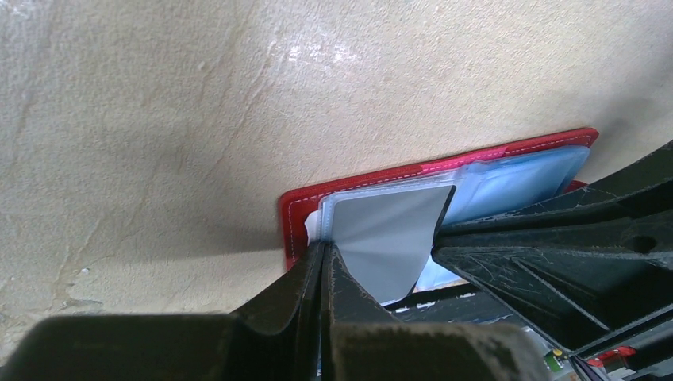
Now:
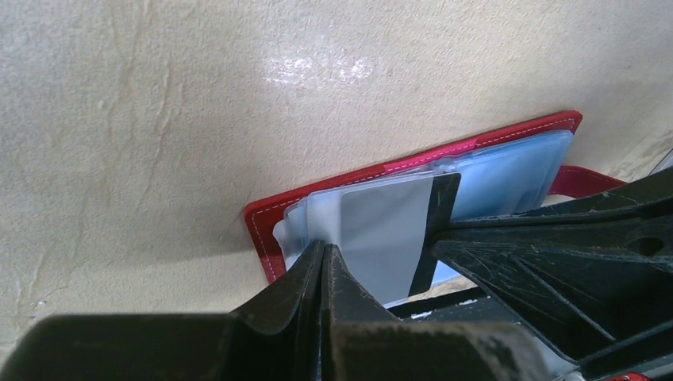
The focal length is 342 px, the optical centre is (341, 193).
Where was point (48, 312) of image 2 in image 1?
[88, 281]
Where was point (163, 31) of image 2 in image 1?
out of view
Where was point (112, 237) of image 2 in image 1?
[171, 207]
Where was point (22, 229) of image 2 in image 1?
[87, 191]
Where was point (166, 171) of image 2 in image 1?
[243, 142]
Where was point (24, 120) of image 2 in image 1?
[122, 74]
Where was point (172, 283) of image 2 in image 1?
[215, 259]
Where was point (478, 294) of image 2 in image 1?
[478, 288]
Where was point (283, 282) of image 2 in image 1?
on the gripper
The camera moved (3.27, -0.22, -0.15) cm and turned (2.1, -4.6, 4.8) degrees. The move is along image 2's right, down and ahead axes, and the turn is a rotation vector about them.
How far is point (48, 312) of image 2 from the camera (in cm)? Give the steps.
In image 1: (88, 281)
Lens distortion: small
Without the rotation = (88, 281) rotated by (-2.1, 4.6, -4.8) degrees = (134, 308)
Shift in x = 134 − 48 = 86 px
Pixels from centre = 134 − 341 = -207 px
Depth = (focal length × move right − pixels from centre × move ahead) ÷ shift = (342 × 3.27 − (-207) × (-0.15)) ÷ 86 = (1118.34 − 31.05) ÷ 86 = 1087.29 ÷ 86 = 12.6 cm
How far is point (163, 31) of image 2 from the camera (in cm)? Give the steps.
In image 1: out of view, so can't triangulate
Estimated depth ≈ 8.2 cm
